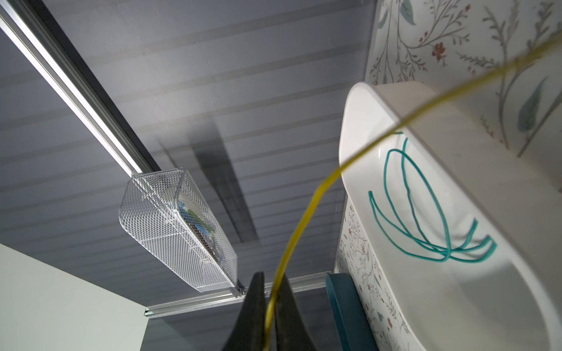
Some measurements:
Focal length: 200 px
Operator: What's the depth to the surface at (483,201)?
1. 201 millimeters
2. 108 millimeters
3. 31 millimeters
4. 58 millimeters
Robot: 2.
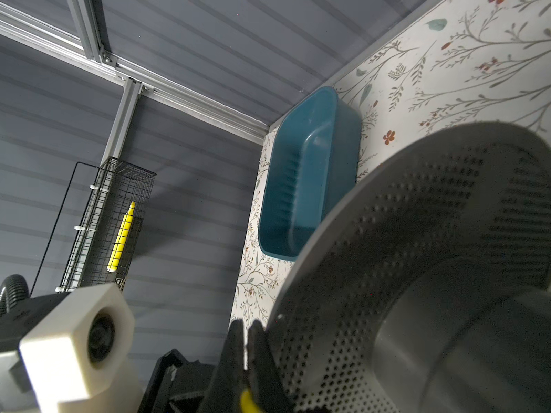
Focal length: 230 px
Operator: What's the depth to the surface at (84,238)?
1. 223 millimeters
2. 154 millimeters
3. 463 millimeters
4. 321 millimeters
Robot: 3.
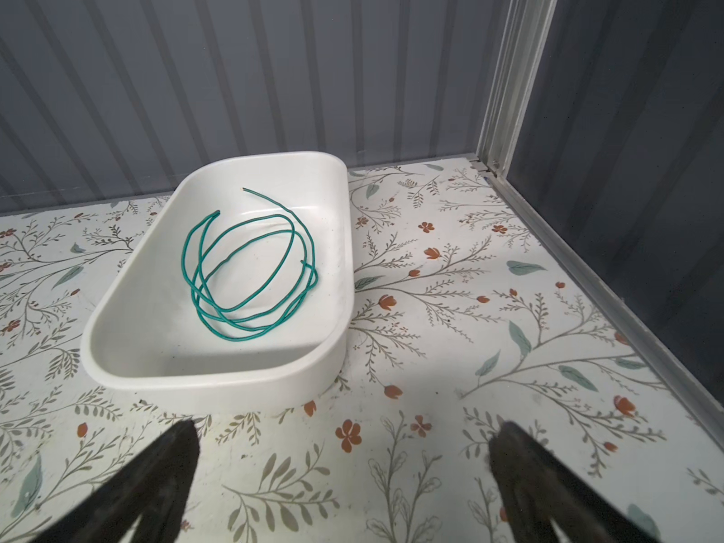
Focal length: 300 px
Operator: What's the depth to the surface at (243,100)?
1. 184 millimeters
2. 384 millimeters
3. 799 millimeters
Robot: 2.
